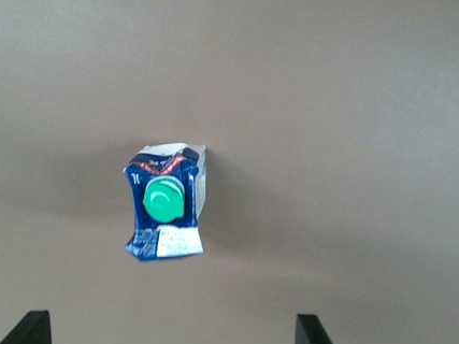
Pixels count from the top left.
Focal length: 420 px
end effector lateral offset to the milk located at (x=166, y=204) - Left by 1.7 centimetres
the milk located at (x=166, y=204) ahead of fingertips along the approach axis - 15.7 centimetres
